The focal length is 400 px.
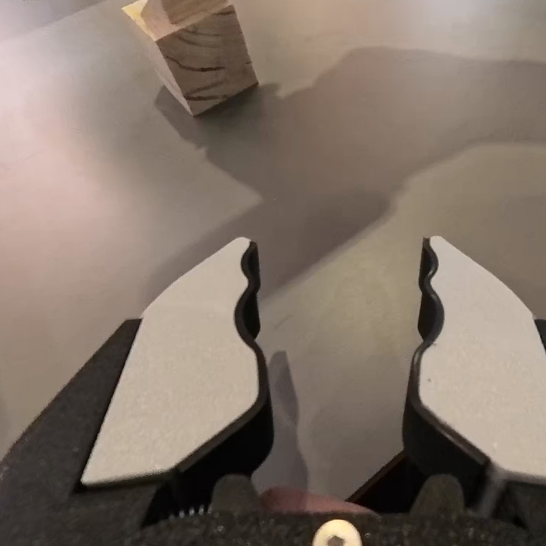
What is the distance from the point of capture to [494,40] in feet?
0.794

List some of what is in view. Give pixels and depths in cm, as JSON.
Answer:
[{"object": "largest wooden cube", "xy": [205, 70], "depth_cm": 25.5}, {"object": "grey table", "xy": [485, 1], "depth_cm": 26.6}]

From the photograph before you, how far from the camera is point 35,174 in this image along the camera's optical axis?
27.9cm

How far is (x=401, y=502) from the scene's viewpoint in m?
0.140

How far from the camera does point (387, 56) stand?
0.259 meters

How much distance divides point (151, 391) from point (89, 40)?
0.371 metres

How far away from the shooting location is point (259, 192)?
0.225 m

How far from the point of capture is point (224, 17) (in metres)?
0.238

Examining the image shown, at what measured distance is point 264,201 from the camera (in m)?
0.221

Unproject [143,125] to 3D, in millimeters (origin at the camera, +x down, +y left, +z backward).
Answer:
(-97, 80, -281)

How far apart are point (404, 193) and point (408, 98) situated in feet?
0.252

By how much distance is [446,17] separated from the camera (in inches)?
10.51

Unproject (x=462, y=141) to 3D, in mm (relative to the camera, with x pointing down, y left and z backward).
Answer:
(-74, -108, -206)
